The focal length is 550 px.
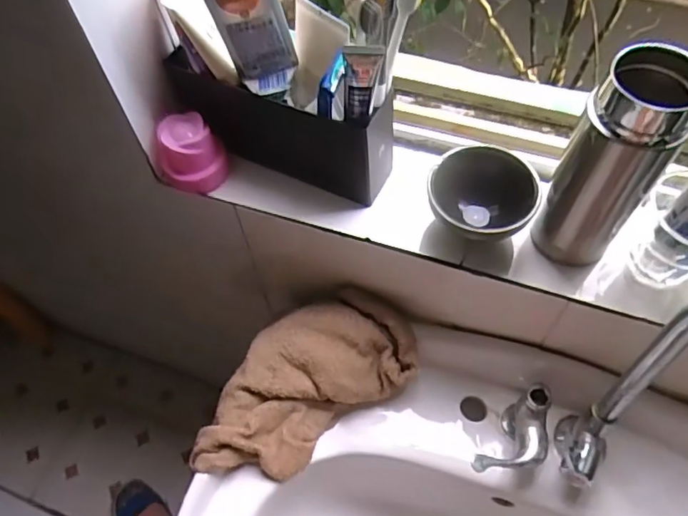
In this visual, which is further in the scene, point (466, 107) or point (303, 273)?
point (303, 273)

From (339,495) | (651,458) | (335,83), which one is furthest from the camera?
(339,495)

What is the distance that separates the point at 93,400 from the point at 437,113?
3.253 feet

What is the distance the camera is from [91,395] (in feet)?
3.86

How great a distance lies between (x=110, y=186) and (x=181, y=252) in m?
0.23

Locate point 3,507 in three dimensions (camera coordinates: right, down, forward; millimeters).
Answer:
(-656, 481, 1066)

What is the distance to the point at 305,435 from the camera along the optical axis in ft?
1.74

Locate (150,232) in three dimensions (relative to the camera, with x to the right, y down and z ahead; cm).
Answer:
(-43.1, -5.6, 123.4)

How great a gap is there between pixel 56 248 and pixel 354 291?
3.094 feet

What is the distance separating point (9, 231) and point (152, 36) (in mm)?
925

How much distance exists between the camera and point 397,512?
23.43 inches

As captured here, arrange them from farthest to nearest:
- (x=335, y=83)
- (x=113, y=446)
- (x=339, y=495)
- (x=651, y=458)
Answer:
(x=113, y=446)
(x=339, y=495)
(x=651, y=458)
(x=335, y=83)

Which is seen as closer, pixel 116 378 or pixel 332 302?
pixel 332 302

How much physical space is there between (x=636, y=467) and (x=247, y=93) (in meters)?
0.48

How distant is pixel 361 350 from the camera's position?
53.1 cm

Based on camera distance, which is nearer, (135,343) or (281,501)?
(281,501)

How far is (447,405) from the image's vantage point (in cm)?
55.7

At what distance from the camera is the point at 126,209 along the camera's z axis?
4.124 ft

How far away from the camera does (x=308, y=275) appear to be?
47.29 inches

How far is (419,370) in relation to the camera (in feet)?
1.84

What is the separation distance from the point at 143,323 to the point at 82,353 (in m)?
0.14

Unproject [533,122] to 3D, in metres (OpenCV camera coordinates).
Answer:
(0.183, -0.130, 0.535)

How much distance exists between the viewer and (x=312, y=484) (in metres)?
0.55
